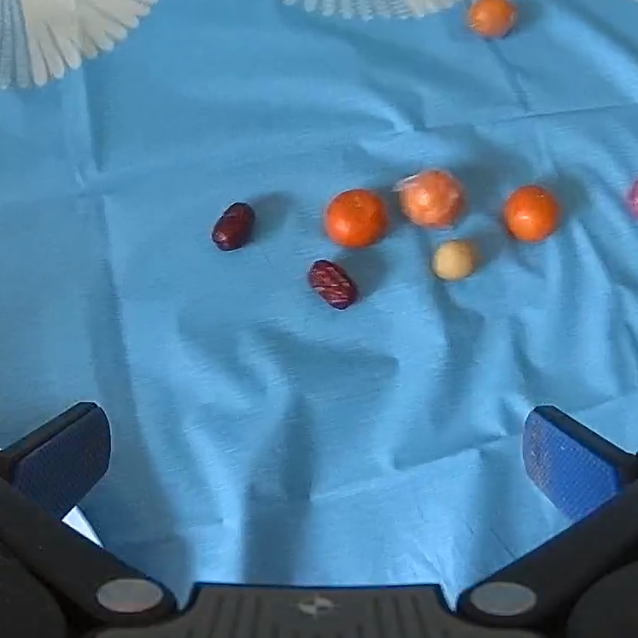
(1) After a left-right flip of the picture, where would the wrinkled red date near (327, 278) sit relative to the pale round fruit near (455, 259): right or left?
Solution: Right
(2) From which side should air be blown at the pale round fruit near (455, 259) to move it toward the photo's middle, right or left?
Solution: Right
